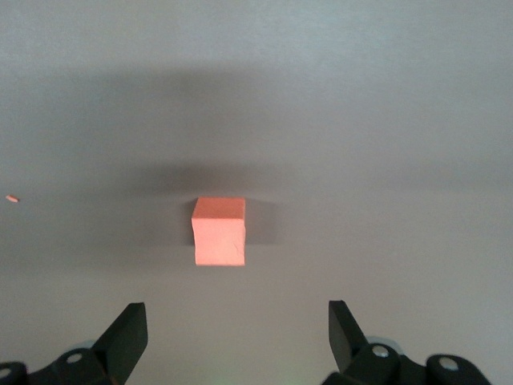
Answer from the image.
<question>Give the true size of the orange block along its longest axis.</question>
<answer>About 9 centimetres.</answer>
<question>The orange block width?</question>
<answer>About 6 centimetres.</answer>
